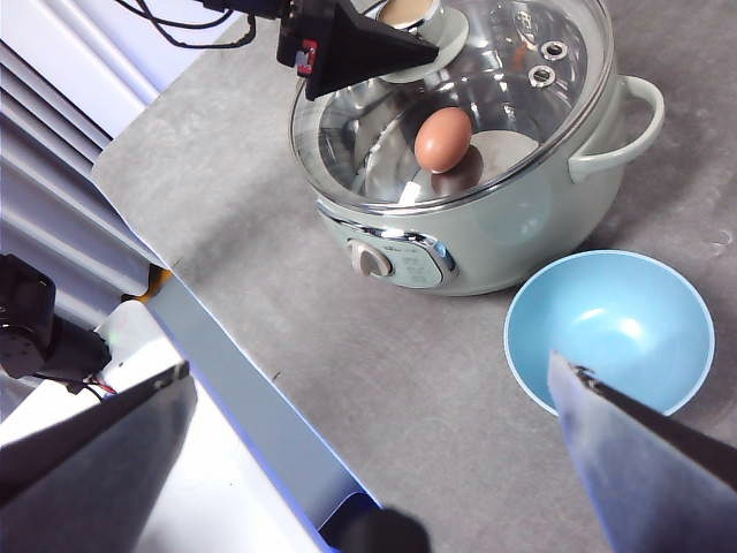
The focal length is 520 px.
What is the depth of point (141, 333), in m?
0.574
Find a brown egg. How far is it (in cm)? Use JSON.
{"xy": [442, 138], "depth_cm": 41.9}
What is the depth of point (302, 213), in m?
0.568
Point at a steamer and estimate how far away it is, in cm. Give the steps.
Location: (518, 229)
Edge pixels: (329, 227), (615, 68)
Apparent span = sqrt((615 - 329)^2 + (227 - 68)^2) = 327 px
Real span: about 21.6 cm
Depth = focal length * real span / apparent span = 520 * 21.6 / 327 = 34.3 cm
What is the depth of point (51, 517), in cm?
7.8
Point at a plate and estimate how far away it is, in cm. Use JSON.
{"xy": [610, 330], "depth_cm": 37.0}
